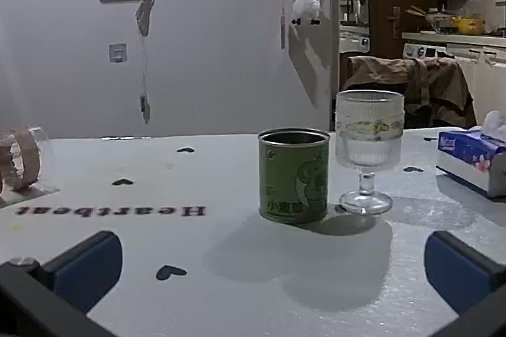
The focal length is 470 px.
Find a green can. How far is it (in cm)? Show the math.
Pixel: (292, 154)
Endpoints: (259, 176), (327, 176)
Size in the image = 327 − 259 = 68 px
Physical size ≈ 6.8 cm
Depth = focal length × physical size / size in the image = 470 × 6.8 / 68 = 47.0 cm
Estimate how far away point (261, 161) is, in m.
0.467
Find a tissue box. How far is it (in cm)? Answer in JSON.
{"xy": [495, 166], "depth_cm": 49.0}
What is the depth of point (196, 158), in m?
0.688
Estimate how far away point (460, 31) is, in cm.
286.5
